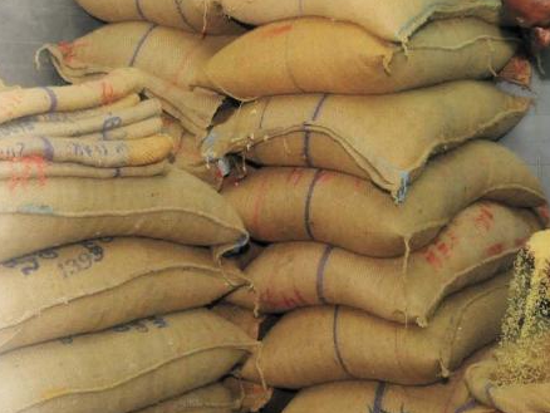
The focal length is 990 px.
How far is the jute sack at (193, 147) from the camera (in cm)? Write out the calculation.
Edges: (163, 115), (219, 189)
Real span ≈ 28.0 cm
Span in the image = √((219 − 163)² + (189 − 115)²) = 93 px
Depth = focal length × real span ÷ span in the image = 990 × 28.0 ÷ 93 = 298.1 cm
